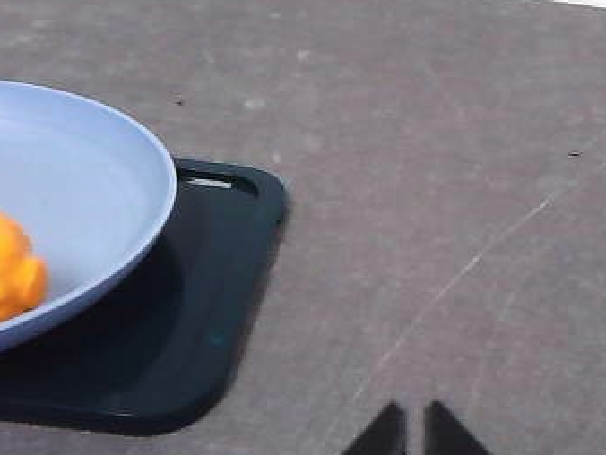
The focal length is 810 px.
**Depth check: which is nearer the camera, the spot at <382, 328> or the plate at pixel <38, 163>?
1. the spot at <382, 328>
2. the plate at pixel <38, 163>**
1

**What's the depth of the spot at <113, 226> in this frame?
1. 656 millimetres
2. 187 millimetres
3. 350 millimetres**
3

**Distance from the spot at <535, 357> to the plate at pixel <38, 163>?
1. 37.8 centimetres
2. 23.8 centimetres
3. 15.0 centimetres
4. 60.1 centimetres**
2

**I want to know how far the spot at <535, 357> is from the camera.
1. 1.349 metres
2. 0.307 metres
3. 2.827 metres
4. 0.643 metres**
2

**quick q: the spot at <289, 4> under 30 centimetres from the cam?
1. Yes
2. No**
2

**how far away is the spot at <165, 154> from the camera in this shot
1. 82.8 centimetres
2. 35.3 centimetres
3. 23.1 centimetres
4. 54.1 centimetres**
2

